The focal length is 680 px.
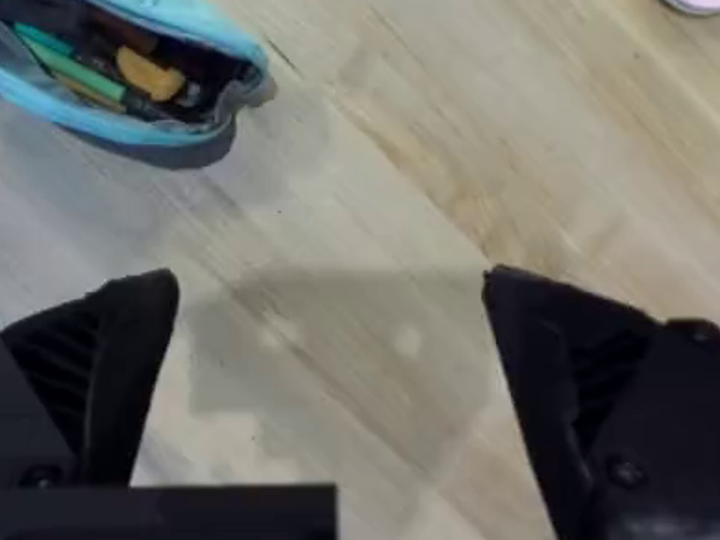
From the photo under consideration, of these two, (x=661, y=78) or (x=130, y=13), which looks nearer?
(x=130, y=13)

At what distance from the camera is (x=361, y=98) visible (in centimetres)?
44.4

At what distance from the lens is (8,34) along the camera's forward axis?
369 millimetres

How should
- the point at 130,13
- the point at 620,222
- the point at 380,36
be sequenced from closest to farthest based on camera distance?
the point at 130,13 → the point at 380,36 → the point at 620,222

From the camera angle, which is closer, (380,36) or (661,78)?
(380,36)

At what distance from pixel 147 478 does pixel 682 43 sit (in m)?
0.467

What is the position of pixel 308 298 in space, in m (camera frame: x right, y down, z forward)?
(-0.034, 0.018, 0.441)

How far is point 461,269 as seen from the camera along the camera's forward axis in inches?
18.03

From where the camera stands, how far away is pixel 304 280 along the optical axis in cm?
44.1

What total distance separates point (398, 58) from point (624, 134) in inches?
6.55

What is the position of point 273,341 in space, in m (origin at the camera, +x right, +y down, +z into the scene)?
(-0.057, 0.046, 0.438)

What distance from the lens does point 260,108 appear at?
1.421 ft

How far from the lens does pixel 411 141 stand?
0.450 meters

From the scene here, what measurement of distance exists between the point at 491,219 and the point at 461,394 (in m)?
0.120

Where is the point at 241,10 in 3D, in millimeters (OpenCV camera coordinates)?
(-77, -169, 430)

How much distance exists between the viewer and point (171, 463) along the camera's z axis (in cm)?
42.9

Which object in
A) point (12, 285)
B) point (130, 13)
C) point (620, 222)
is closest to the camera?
point (130, 13)

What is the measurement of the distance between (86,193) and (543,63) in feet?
1.035

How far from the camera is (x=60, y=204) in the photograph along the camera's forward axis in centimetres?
41.4

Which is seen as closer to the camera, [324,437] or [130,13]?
[130,13]

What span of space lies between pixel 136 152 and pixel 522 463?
32.7 cm

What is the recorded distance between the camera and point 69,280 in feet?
1.366

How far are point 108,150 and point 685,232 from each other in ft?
1.295
